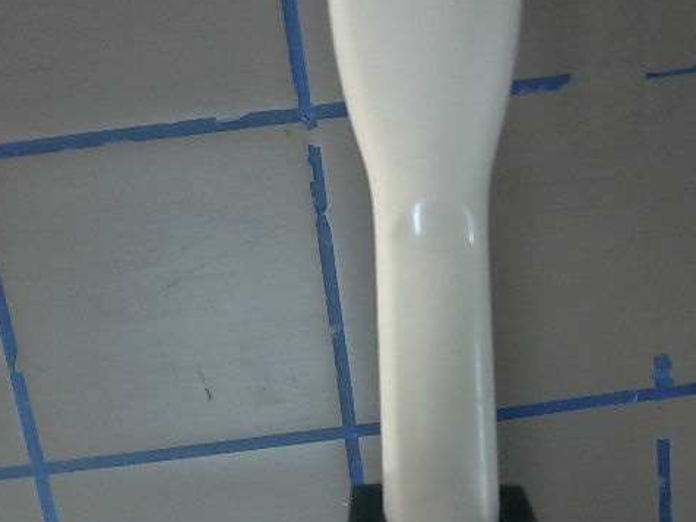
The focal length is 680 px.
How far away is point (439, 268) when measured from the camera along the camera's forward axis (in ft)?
0.381

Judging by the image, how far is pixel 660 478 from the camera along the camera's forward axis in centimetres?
51.6

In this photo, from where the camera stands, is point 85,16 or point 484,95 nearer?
point 484,95

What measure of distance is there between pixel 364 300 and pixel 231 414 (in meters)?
0.134

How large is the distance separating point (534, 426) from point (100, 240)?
0.350 meters

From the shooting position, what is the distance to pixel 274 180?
0.483 metres

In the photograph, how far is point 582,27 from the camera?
1.507ft

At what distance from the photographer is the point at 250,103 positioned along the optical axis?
0.474m

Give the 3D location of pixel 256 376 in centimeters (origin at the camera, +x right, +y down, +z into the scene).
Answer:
(-6.8, 8.7, 50.9)

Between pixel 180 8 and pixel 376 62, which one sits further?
pixel 180 8

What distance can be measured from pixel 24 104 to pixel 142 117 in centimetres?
8.0

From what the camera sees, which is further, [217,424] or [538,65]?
[217,424]

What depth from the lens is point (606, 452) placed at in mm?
513

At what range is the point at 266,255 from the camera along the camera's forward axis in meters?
0.493

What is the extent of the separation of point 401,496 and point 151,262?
40.3cm

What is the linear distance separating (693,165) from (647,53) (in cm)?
8.6

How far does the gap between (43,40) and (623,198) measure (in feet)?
1.358

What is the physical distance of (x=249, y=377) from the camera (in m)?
0.509

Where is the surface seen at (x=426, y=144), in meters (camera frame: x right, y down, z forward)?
(0.013, -0.020, 0.114)

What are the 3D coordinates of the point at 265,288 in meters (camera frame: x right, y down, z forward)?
(-0.060, 0.020, 0.497)

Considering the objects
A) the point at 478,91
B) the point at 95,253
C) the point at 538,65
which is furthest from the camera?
the point at 95,253

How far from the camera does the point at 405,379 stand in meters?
0.121

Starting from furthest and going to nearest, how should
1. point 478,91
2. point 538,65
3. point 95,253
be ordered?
1. point 95,253
2. point 538,65
3. point 478,91
